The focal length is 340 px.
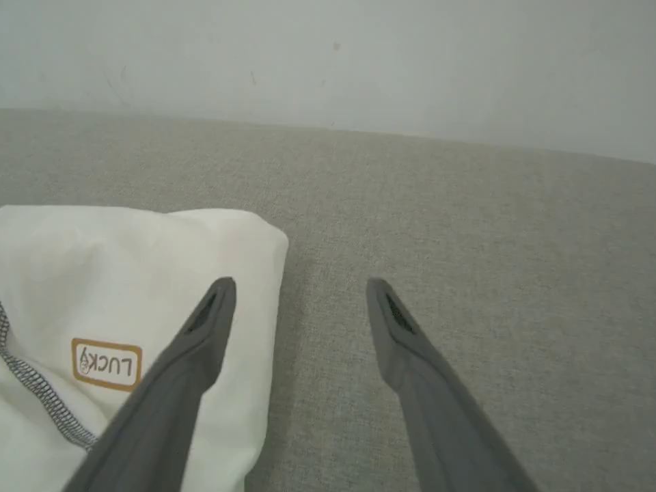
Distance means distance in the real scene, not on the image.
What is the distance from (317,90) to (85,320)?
438mm

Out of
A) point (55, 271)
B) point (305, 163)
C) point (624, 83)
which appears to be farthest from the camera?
point (624, 83)

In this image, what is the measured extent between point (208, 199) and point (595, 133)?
50.5 centimetres

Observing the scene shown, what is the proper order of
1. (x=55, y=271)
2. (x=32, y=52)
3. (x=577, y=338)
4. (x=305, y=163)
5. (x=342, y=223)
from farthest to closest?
1. (x=32, y=52)
2. (x=305, y=163)
3. (x=342, y=223)
4. (x=577, y=338)
5. (x=55, y=271)

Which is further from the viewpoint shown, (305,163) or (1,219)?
(305,163)

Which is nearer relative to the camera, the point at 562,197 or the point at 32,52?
the point at 562,197

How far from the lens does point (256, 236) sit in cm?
18.7

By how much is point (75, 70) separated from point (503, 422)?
0.748m

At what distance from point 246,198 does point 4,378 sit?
192 millimetres

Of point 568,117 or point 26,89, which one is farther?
point 26,89

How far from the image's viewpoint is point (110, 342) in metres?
0.156

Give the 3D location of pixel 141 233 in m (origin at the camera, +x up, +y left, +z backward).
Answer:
(0.006, 0.095, -0.164)

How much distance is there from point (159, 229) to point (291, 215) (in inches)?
4.62

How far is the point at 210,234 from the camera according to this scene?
0.577ft

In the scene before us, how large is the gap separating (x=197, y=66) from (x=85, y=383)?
489 millimetres

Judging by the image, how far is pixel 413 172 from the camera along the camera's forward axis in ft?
1.041

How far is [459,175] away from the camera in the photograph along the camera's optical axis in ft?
1.044

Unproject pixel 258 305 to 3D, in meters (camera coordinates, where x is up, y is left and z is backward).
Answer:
(-0.031, 0.036, -0.173)

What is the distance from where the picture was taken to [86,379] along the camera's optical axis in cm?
15.5

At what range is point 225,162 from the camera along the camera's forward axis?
0.325 m

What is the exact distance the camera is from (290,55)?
45.9cm

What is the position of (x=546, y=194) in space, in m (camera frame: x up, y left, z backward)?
(0.045, -0.189, -0.304)

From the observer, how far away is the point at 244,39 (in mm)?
454
